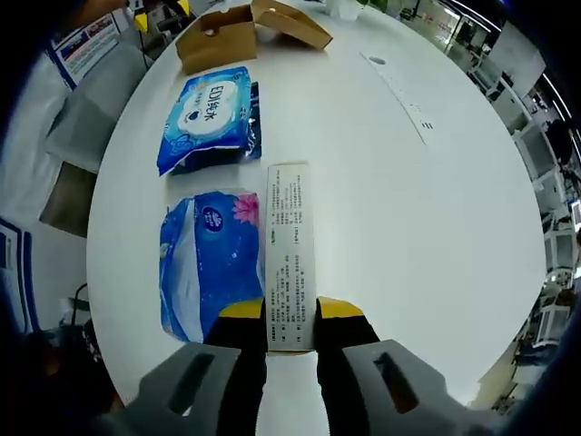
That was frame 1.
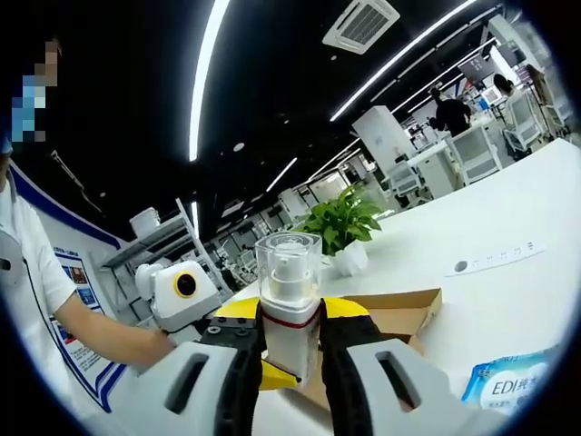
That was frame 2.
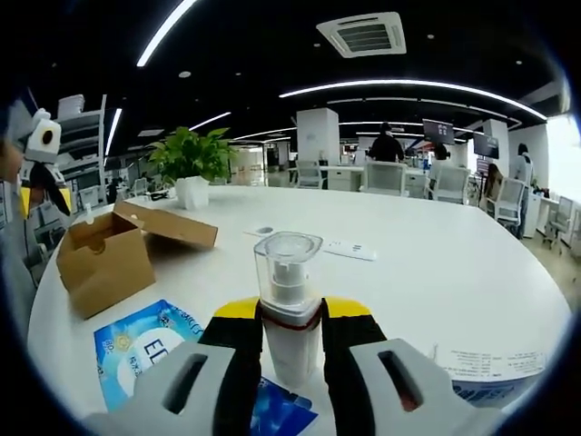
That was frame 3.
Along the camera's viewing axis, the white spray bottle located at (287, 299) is 8.3 cm out.
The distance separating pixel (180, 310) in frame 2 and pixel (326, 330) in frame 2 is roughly 15.3 cm.
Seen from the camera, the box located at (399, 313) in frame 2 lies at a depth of 33.3 cm.
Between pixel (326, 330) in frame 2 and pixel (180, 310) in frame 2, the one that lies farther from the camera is pixel (180, 310) in frame 2.
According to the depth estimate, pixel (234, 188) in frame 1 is 20.2 cm from the camera.
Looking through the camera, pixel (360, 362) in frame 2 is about 4.6 cm away.
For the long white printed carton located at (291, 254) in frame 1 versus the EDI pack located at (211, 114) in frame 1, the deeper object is the EDI pack.
